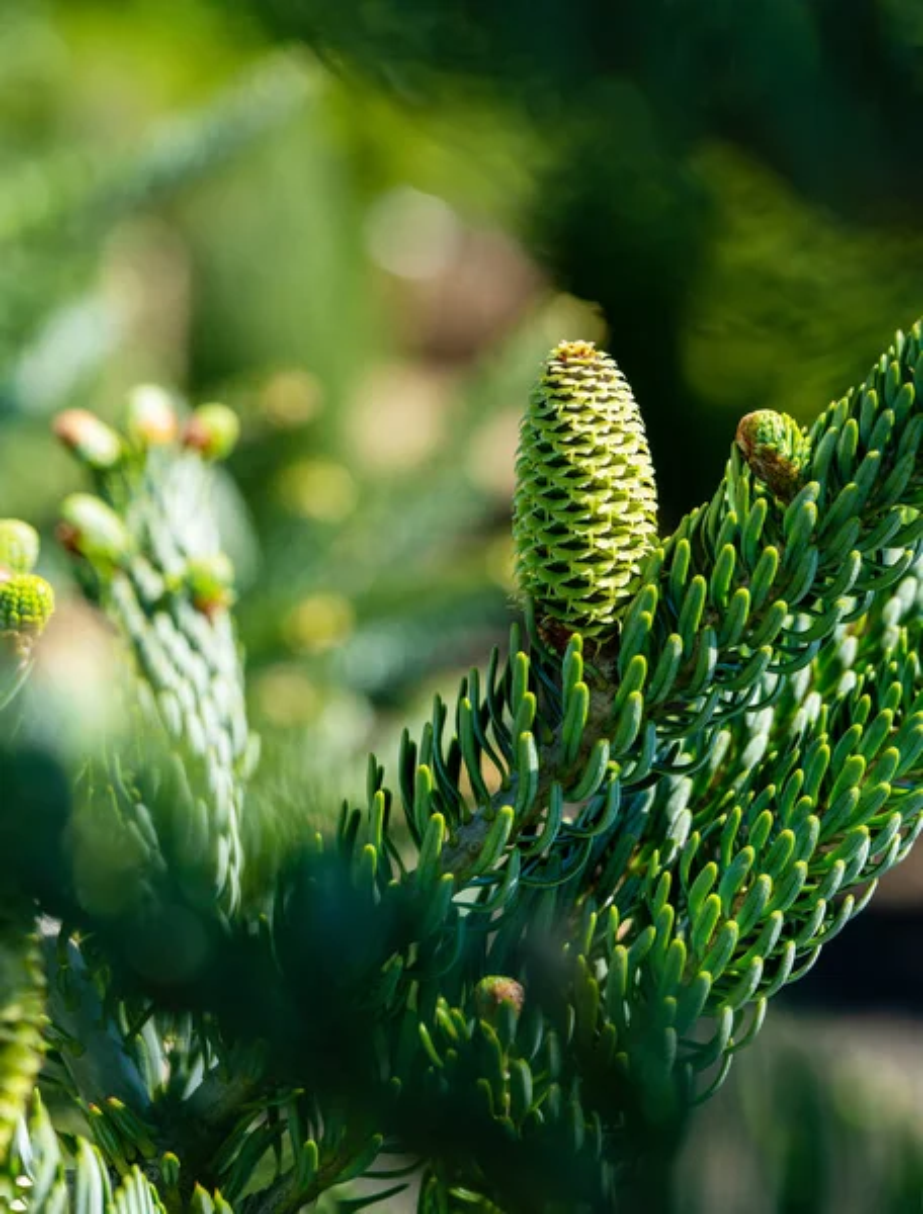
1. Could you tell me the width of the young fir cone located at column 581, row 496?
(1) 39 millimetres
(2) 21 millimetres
2
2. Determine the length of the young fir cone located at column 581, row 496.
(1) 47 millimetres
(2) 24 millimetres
1
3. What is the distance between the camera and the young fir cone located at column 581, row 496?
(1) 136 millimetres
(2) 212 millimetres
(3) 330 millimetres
3
